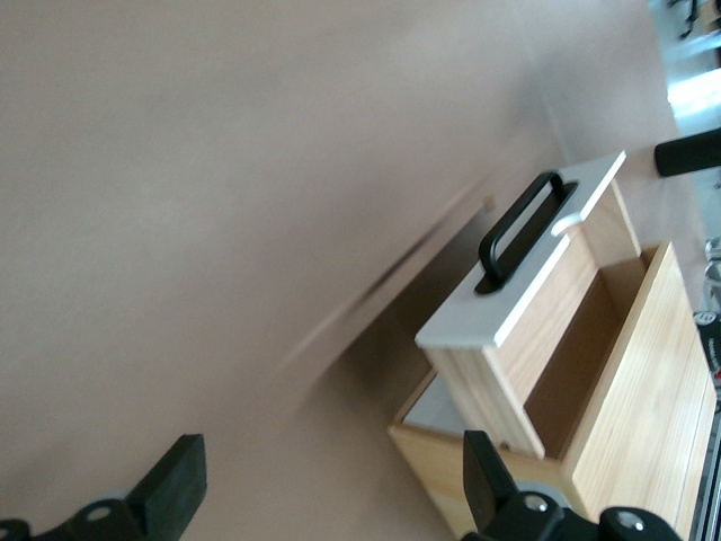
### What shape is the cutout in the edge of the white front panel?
A rounded notch

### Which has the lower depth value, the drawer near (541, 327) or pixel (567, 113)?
That's the drawer near (541, 327).

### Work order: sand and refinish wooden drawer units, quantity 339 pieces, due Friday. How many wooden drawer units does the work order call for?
339 pieces

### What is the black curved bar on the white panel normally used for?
Pulling

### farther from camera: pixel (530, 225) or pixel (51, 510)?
Pixel (530, 225) is further.

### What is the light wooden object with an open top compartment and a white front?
It is a small wooden box with its drawer pulled open.

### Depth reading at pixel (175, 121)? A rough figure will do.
36 centimetres from the camera.

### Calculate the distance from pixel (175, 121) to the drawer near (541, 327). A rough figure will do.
Roughly 39 centimetres in a straight line.

